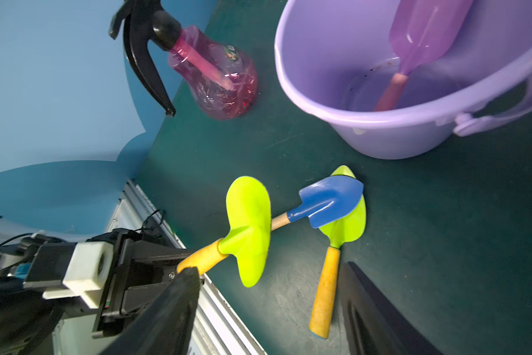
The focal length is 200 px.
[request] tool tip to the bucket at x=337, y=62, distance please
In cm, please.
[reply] about 30.3 cm
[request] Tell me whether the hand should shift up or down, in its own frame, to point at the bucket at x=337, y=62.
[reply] up
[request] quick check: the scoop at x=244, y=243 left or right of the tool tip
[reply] left
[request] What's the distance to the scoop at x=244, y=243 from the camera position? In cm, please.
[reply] about 21.8 cm
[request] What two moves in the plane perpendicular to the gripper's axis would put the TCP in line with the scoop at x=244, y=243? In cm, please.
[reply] 2.2 cm left, then 7.8 cm down
